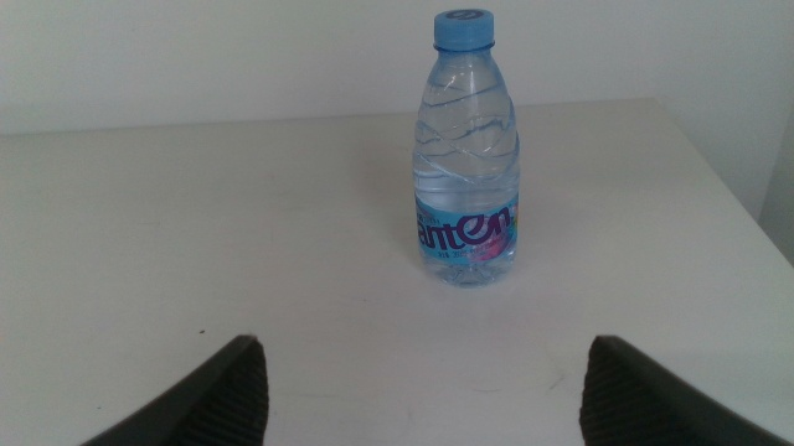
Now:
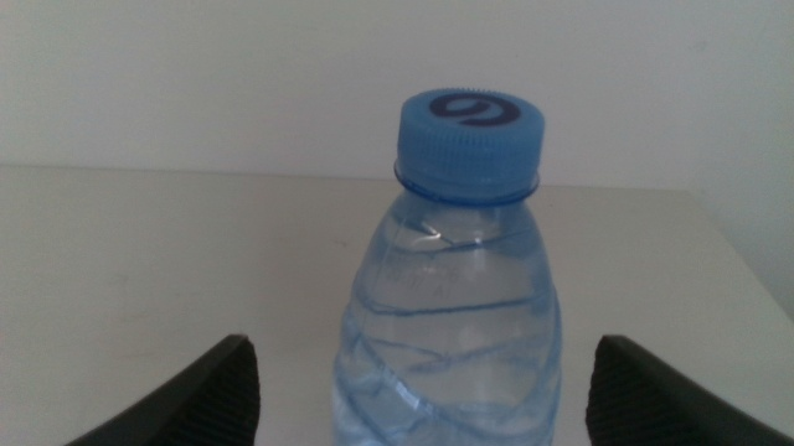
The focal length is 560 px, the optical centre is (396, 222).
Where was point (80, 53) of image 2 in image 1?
[217, 39]
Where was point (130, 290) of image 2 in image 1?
[276, 182]
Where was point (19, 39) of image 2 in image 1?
[176, 33]
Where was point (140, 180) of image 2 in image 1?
[261, 125]
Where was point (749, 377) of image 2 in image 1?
[673, 193]
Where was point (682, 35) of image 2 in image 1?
out of view
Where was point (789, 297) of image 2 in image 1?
[751, 175]
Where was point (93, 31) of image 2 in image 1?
[226, 23]
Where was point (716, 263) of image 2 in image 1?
[667, 137]
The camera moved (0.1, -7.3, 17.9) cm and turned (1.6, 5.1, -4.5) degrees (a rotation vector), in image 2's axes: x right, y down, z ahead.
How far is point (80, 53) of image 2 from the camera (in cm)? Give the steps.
Match in image 1: (217, 39)
Lens distortion: small
Without the rotation = (217, 39) rotated by (-1.6, -5.1, 4.5) degrees = (177, 35)
Parallax in x = 177 - 80 = 97 px
Pixels from centre = 177 - 396 = -219 px
Depth = (focal length * move right - pixels from centre * move ahead) / parallax = (560 * 0.1 - (-219) * 17.9) / 97 = (56 - (-3920.1)) / 97 = 3976.1 / 97 = 41.0 cm
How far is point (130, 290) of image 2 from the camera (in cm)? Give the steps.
Match in image 1: (276, 182)
Lens distortion: small
Without the rotation = (276, 182) rotated by (-1.6, -5.1, 4.5) degrees = (226, 185)
Parallax in y = 185 - 290 = -105 px
Pixels from centre = 185 - 222 = -37 px
Depth = (focal length * move down - pixels from centre * move ahead) / parallax = (560 * (-7.3) - (-37) * 17.9) / (-105) = (-4088 - (-662.3)) / (-105) = -3425.7 / (-105) = 32.6 cm
